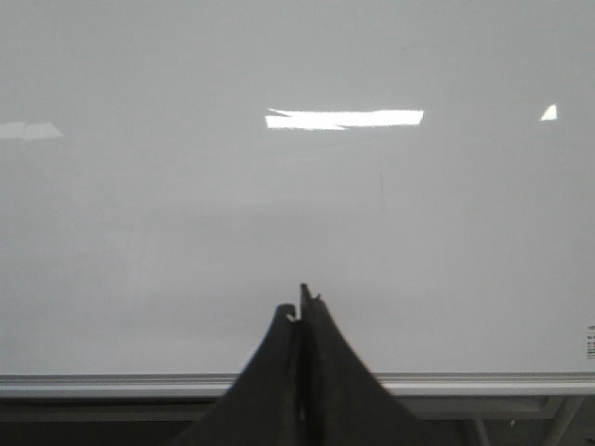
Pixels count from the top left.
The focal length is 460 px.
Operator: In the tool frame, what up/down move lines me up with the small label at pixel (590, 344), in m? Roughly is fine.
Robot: Down 0.15 m.
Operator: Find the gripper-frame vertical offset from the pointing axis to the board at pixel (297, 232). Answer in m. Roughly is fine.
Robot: Down 0.07 m.
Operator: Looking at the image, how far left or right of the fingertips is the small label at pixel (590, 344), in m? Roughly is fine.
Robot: Right 0.22 m.
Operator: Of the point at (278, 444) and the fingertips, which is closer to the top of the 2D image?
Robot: The fingertips.
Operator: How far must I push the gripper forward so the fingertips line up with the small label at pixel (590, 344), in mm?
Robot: About 203 mm.
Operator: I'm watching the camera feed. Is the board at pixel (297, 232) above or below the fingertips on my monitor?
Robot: Above.
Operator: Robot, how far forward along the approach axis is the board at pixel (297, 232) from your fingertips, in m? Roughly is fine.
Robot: About 0.22 m.
